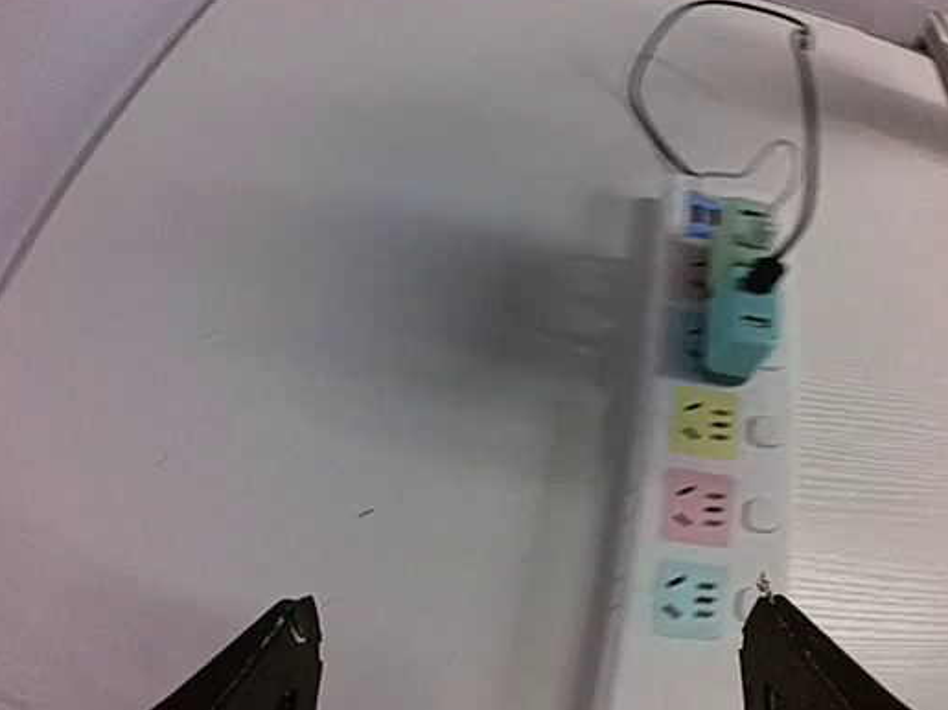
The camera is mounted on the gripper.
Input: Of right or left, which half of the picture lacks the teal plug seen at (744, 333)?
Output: left
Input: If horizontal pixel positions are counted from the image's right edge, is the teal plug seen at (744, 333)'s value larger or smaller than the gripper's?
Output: smaller
